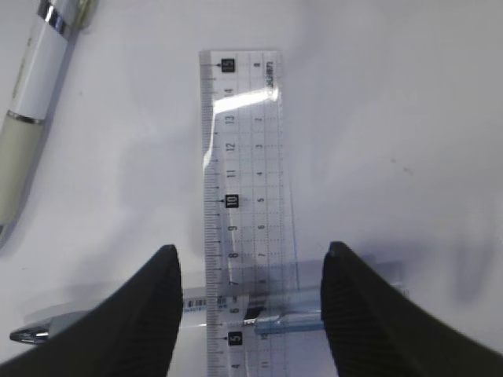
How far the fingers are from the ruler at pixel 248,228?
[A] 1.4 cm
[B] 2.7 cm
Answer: B
